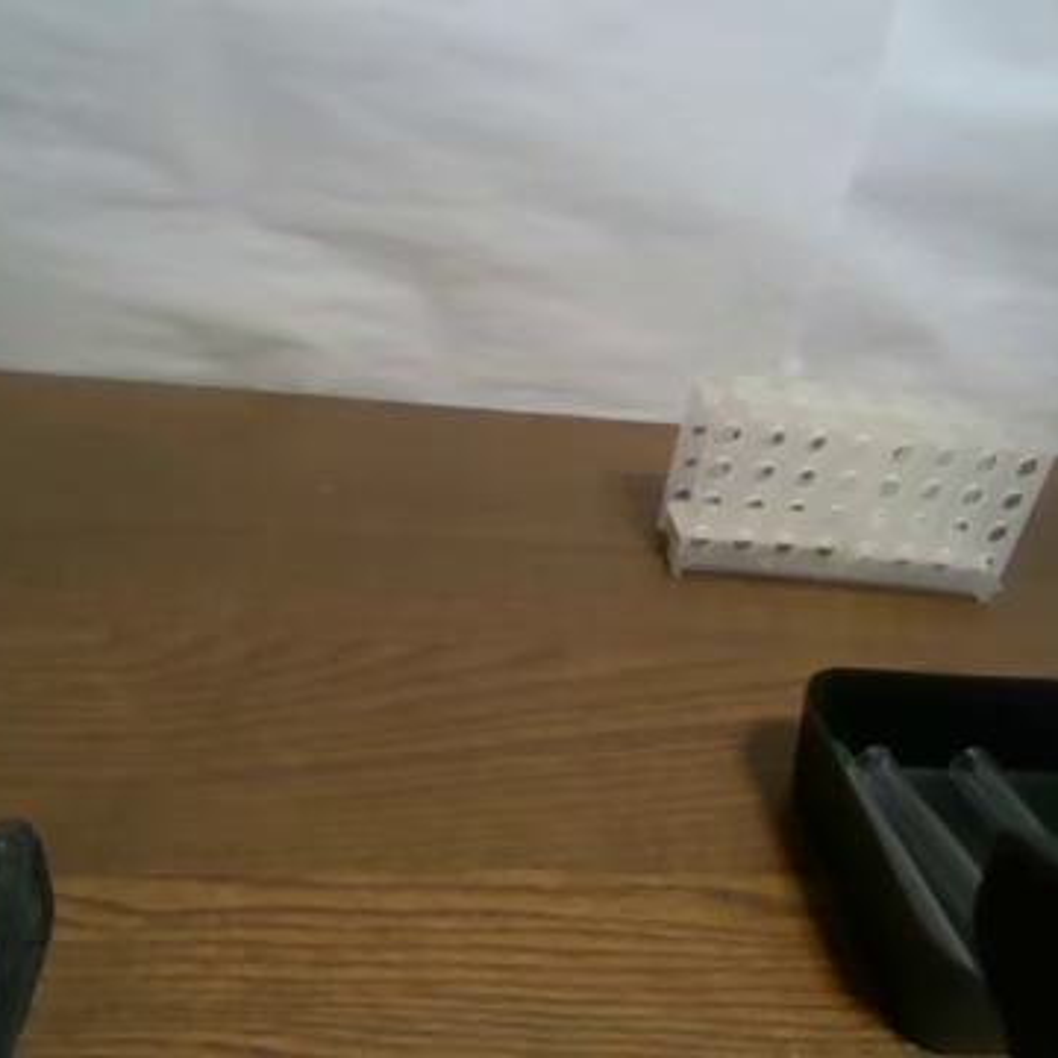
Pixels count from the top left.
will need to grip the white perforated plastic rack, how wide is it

9.7 cm.

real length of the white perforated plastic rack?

19.4 cm.

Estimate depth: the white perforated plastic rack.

48.1 cm.

